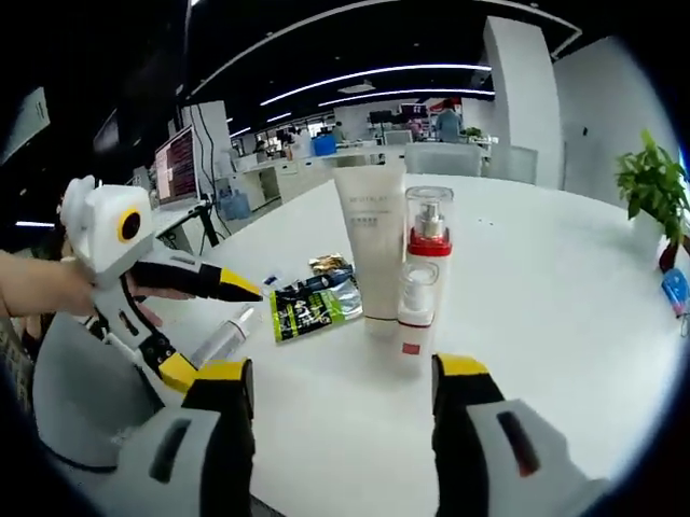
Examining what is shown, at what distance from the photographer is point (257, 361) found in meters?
0.242

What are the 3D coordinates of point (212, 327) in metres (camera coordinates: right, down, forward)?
(-0.203, 0.110, 0.302)

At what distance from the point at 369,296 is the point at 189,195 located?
61.6 centimetres

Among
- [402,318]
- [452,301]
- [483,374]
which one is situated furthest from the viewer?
[452,301]

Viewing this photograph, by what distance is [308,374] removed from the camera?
0.725 ft

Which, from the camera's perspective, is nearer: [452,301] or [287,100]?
[452,301]

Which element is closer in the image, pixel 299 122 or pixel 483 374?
pixel 483 374

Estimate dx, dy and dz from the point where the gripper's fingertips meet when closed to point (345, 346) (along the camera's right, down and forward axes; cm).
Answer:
(-0.8, 4.8, 12.2)

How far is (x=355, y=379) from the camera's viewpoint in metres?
0.208

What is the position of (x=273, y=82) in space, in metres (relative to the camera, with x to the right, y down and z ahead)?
(-1.456, -3.712, 3.555)

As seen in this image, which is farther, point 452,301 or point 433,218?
point 452,301

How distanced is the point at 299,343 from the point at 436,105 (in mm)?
6097

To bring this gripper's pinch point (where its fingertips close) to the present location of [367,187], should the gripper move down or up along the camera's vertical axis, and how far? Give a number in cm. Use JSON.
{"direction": "up", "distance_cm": 11.1}

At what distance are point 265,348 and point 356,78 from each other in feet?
18.254

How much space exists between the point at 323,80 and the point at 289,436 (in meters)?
5.360

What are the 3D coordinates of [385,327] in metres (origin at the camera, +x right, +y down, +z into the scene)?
(0.048, 0.078, 0.240)

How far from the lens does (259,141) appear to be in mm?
4875

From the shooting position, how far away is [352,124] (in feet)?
16.760

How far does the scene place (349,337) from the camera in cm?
25.9

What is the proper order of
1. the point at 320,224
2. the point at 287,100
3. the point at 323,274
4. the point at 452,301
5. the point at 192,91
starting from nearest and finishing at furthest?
the point at 452,301, the point at 323,274, the point at 320,224, the point at 192,91, the point at 287,100

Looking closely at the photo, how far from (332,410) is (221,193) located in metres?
4.197

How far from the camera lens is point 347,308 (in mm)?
301

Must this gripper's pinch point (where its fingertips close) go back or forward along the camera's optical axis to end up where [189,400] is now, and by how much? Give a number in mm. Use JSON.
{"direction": "back", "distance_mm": 68}

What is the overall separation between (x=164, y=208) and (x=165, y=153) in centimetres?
20.8

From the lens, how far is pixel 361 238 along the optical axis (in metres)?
0.194

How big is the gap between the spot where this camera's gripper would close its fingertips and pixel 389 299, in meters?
0.097

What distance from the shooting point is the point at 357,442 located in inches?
5.82
